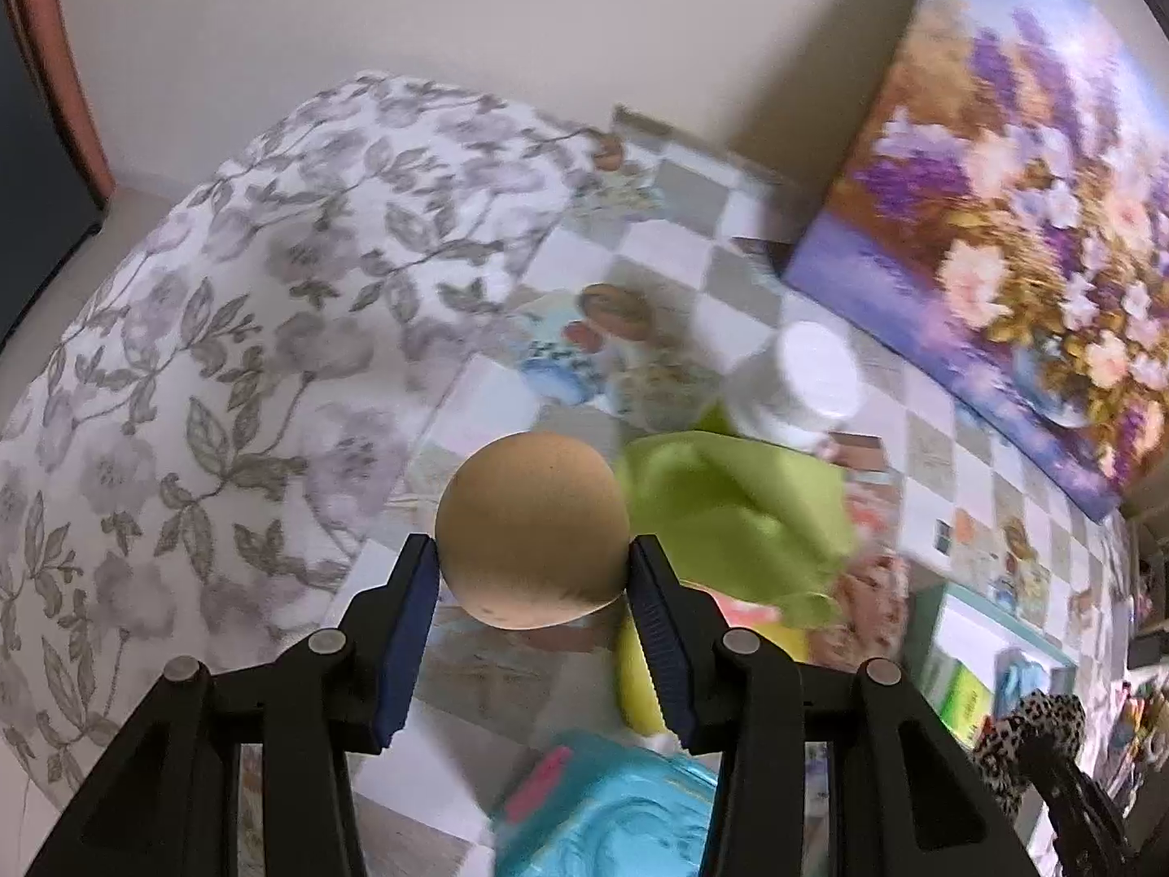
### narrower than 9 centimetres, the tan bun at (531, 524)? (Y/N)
Y

